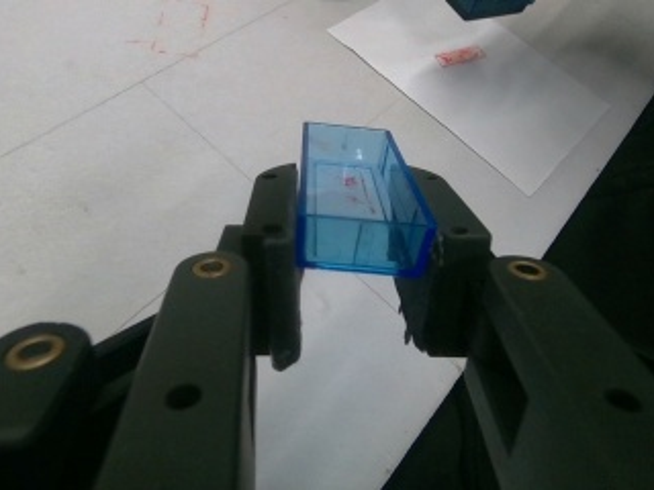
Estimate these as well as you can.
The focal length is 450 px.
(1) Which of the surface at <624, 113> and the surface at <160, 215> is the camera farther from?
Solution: the surface at <624, 113>
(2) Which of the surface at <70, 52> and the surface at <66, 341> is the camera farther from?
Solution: the surface at <70, 52>
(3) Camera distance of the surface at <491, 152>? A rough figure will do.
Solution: about 24cm
